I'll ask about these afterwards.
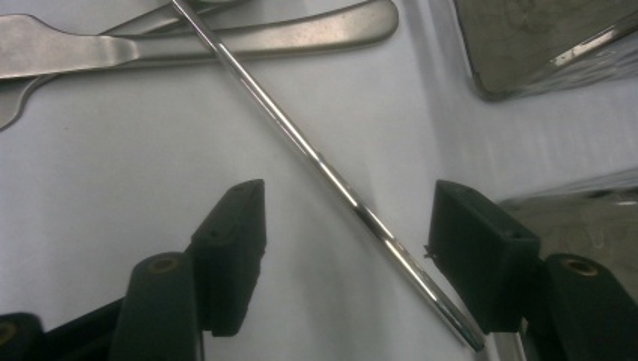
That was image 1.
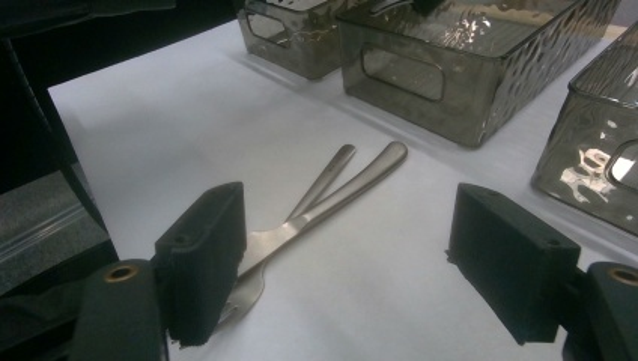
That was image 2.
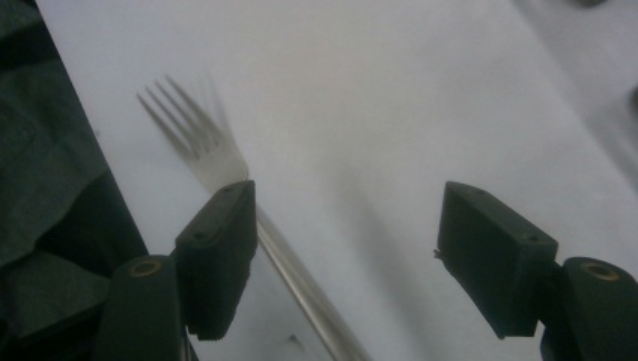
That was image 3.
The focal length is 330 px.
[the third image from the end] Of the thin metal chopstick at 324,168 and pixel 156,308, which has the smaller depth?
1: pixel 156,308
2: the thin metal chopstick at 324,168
1
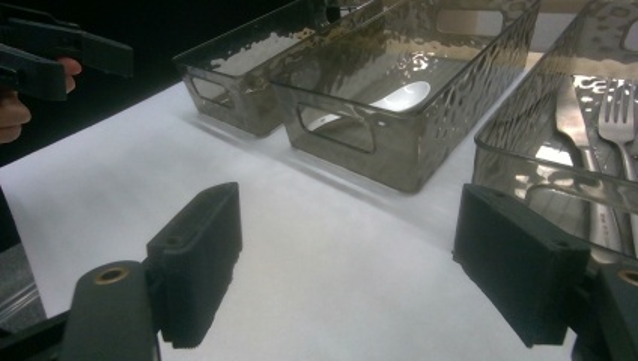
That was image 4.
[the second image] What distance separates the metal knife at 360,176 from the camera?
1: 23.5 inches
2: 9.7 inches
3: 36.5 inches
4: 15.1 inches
2
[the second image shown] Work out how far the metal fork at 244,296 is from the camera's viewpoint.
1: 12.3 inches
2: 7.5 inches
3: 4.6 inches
2
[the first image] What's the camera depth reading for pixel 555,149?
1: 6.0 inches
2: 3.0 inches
1
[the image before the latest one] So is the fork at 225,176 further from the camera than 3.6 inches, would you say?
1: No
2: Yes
2
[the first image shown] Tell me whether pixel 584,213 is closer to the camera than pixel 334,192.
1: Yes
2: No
1
